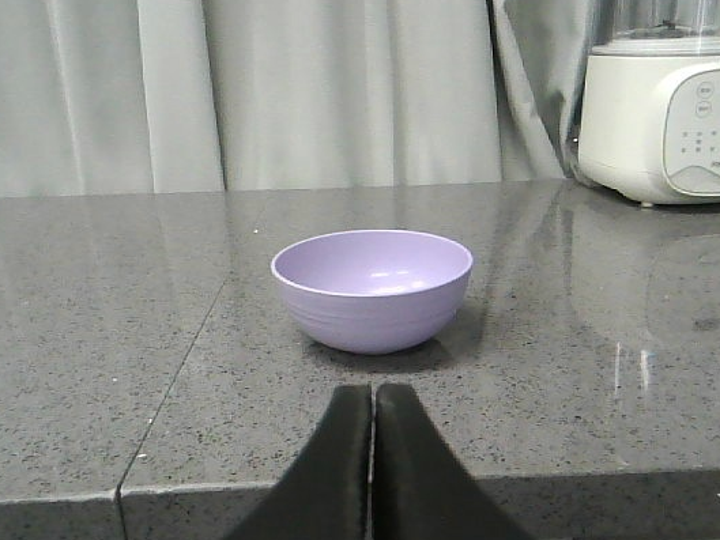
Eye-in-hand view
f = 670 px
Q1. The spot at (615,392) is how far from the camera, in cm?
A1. 39.2 centimetres

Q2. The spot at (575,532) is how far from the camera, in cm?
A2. 33.9 centimetres

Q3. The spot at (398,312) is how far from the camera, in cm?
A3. 39.6 centimetres

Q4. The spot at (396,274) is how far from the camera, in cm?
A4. 50.5 centimetres

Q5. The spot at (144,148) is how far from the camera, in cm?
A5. 92.4 centimetres

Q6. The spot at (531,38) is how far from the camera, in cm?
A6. 91.0 centimetres

